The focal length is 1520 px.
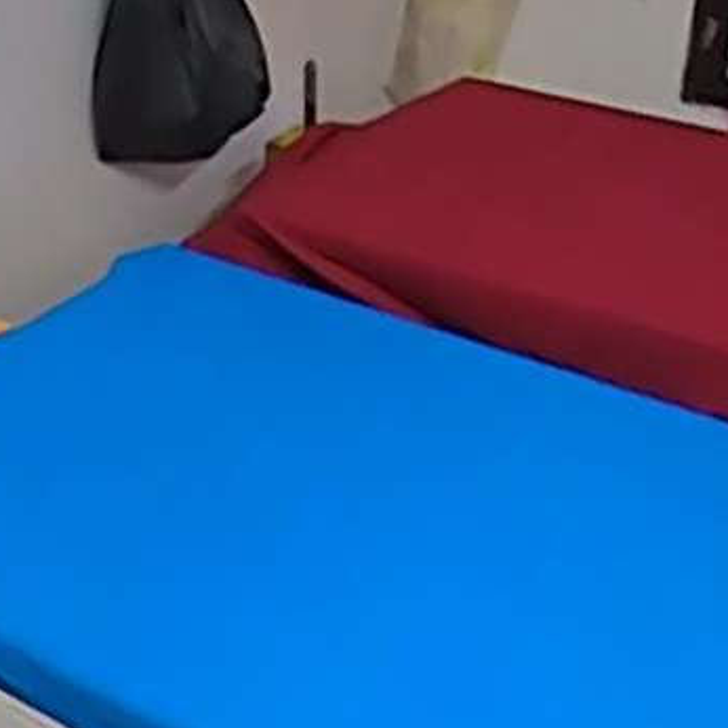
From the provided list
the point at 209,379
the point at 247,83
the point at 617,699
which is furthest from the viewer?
the point at 247,83

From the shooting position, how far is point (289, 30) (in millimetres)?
1655

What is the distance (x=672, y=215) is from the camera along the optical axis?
141.4 centimetres

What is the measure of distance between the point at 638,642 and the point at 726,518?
0.300 feet

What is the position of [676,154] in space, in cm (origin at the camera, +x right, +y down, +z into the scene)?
(27.9, -18.8, 137.3)

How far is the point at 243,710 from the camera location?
1.000 meters

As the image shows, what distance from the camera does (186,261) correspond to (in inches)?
44.78

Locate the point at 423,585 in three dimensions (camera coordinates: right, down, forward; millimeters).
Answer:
(38, 142, 1001)

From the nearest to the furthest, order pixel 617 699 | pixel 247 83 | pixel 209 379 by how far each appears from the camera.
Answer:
pixel 617 699, pixel 209 379, pixel 247 83

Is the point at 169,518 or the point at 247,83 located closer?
the point at 169,518

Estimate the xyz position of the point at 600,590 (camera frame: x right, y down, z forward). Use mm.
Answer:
(143, 137, 957)

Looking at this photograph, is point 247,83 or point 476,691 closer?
point 476,691

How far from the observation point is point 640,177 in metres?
1.401

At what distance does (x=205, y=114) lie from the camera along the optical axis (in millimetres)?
1254

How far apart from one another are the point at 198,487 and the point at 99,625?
0.366 ft

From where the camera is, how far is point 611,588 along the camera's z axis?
3.131 ft

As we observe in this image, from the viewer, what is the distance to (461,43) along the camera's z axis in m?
1.701

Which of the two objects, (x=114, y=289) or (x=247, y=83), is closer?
(x=114, y=289)

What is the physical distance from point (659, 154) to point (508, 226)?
0.181m

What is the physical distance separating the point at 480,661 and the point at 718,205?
1.947 feet

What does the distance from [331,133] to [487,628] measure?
56.9 centimetres

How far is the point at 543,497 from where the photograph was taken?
0.978 metres

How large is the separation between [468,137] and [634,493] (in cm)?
58.9
